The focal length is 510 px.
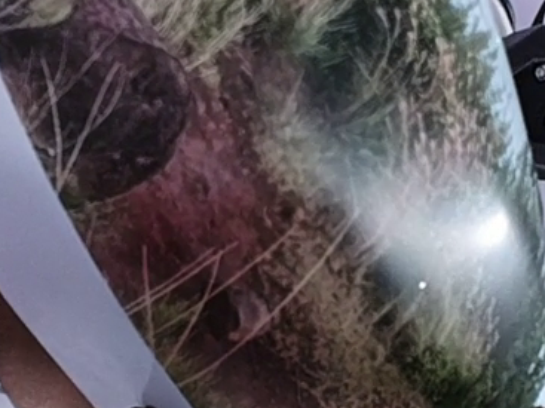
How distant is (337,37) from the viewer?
0.244 ft

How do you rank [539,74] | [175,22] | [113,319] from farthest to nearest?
1. [539,74]
2. [113,319]
3. [175,22]

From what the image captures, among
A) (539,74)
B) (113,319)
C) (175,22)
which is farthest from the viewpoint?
(539,74)

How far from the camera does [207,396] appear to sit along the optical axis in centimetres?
9.2

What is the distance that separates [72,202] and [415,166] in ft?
0.189

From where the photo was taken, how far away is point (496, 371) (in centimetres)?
9.1

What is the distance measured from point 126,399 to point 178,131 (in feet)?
0.207

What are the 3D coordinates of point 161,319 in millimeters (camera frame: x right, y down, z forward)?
(-20, 21, 88)

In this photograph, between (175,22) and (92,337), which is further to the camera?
(92,337)

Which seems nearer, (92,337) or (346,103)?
(346,103)

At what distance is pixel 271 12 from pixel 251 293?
46 millimetres

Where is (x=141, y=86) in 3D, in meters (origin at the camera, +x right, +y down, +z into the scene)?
(-0.020, -0.017, 0.074)

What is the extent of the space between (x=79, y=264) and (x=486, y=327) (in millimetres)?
79

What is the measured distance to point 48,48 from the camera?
0.072m

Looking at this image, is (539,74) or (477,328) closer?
(477,328)

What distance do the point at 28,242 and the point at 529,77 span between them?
0.185 m

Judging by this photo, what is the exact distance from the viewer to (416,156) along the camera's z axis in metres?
0.080

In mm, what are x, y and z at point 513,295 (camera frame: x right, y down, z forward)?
(45, 18, 88)

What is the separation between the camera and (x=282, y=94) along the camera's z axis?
0.250ft

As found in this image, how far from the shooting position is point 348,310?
87 mm

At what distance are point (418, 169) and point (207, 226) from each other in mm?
36

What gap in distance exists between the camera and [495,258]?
3.37 inches

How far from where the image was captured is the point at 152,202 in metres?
0.080
